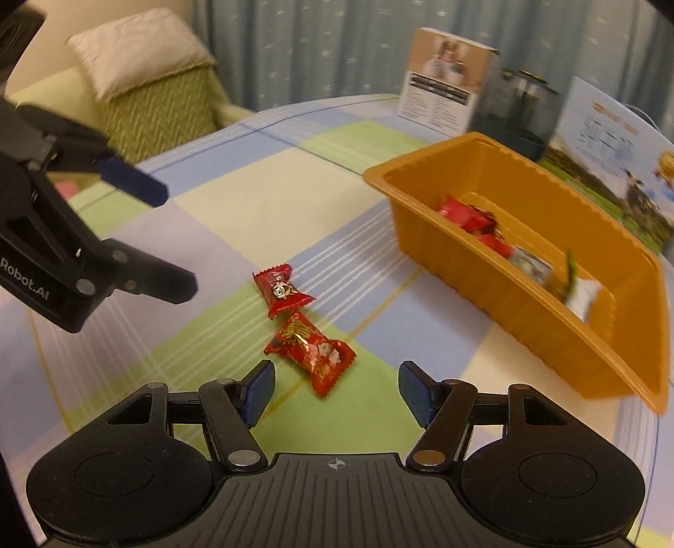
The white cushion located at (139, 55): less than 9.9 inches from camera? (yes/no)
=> No
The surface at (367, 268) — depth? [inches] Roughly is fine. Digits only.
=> 9
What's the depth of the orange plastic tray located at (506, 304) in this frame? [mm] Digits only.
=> 189
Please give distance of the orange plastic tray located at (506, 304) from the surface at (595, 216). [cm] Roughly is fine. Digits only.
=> 19
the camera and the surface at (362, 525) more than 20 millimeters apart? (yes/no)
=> Yes
